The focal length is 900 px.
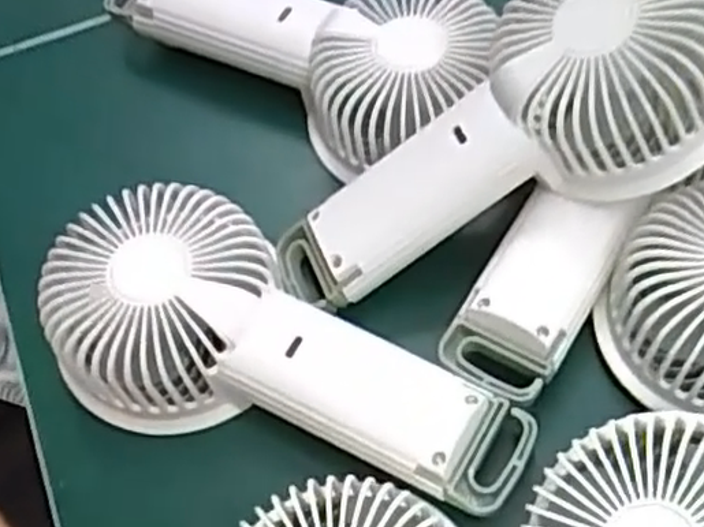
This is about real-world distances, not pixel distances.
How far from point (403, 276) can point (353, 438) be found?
7.0 centimetres

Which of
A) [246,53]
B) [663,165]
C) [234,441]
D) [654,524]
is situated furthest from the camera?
[246,53]

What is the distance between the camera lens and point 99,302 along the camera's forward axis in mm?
318

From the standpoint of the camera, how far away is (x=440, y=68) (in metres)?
0.348

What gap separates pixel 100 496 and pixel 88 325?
0.229 feet

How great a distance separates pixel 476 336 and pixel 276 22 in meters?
0.162

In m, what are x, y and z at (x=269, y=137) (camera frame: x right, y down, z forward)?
(-0.035, -0.055, 0.412)

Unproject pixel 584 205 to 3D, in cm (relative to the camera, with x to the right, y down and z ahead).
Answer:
(8.3, -2.0, 31.7)

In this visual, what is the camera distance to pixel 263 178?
1.394 feet

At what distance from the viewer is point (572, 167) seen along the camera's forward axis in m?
0.306

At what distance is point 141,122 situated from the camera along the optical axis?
0.457m

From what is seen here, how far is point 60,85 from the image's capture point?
476 millimetres

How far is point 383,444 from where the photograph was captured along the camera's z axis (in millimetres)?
289

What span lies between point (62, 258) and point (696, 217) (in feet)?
0.722

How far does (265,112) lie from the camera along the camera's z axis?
1.342ft

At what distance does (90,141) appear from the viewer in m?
0.485

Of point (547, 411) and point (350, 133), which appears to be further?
point (350, 133)

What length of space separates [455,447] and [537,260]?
7.4cm

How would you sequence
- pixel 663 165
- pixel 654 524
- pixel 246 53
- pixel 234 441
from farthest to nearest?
pixel 246 53 → pixel 234 441 → pixel 663 165 → pixel 654 524

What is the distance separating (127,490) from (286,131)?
168 mm

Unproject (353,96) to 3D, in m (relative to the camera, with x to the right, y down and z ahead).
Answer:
(0.002, -0.063, 0.355)

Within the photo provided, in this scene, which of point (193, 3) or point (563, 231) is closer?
point (563, 231)

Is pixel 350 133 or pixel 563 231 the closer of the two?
pixel 563 231
